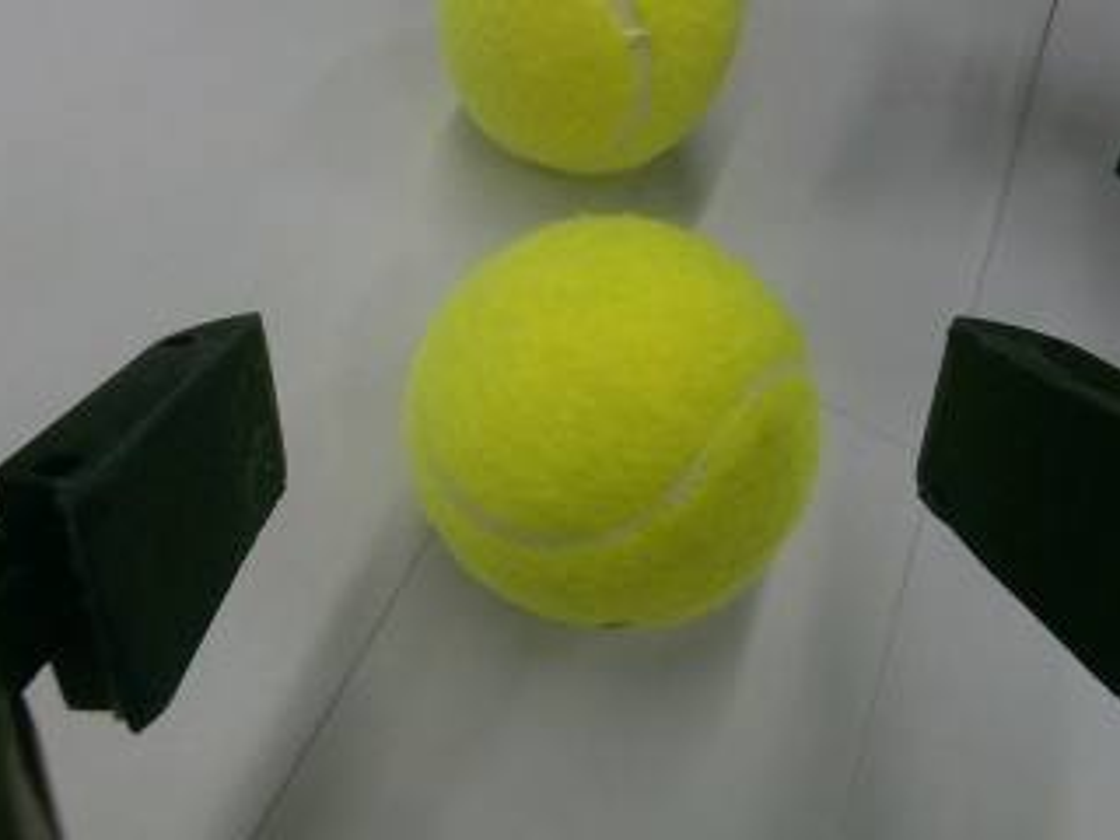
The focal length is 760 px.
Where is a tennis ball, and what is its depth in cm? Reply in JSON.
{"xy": [610, 425], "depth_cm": 9.7}
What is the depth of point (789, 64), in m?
0.229
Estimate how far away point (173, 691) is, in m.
0.076
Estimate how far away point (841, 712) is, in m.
0.148
